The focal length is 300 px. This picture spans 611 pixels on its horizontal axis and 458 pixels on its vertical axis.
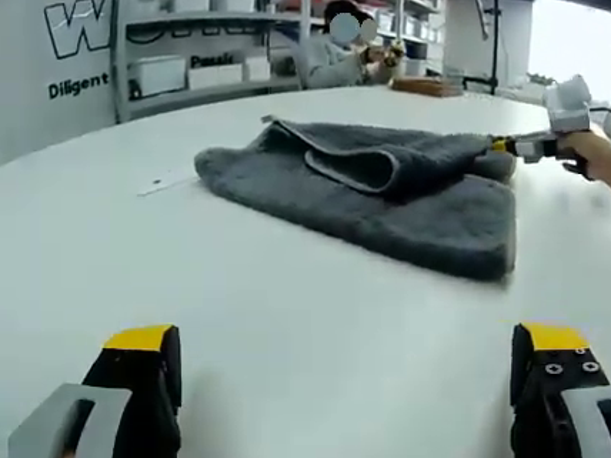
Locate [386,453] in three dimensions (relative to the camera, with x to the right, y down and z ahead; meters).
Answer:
(0.030, 0.097, 0.100)

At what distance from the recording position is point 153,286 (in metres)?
0.19

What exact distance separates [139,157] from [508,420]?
1.800ft

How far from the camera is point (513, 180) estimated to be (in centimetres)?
33.6

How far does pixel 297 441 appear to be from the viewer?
0.355ft

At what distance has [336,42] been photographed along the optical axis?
1.48 metres

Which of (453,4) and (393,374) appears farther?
(453,4)

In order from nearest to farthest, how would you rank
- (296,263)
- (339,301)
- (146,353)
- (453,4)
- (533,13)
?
1. (146,353)
2. (339,301)
3. (296,263)
4. (533,13)
5. (453,4)

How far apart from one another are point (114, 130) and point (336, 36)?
134.3 centimetres

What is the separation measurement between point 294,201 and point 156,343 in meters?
0.19

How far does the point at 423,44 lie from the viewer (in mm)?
3734

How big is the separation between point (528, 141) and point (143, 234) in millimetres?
486

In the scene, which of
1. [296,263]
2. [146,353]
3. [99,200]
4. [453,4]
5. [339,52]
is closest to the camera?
[146,353]

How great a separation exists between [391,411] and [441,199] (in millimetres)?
201

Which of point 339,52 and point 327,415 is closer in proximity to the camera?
point 327,415

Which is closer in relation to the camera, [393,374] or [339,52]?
[393,374]

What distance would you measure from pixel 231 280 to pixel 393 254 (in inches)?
4.56

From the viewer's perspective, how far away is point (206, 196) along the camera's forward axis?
0.31 metres

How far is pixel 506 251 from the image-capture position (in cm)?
18.0

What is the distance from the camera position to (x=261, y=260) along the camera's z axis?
8.62 inches

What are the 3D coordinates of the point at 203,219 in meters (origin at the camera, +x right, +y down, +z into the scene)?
(-0.095, -0.008, 0.271)

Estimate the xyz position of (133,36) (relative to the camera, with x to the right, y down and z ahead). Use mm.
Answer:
(-1445, -1455, 1773)

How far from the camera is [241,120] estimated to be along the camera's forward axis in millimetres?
642
